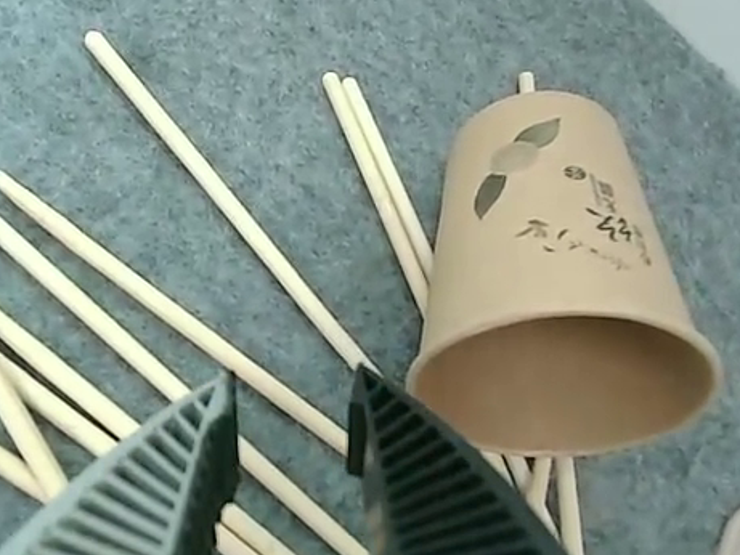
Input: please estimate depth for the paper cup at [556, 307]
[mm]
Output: approx. 154 mm
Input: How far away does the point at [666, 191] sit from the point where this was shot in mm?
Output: approx. 293 mm
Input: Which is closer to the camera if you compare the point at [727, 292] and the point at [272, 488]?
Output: the point at [272, 488]
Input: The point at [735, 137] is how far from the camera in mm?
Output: approx. 321 mm
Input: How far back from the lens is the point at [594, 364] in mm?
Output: approx. 211 mm
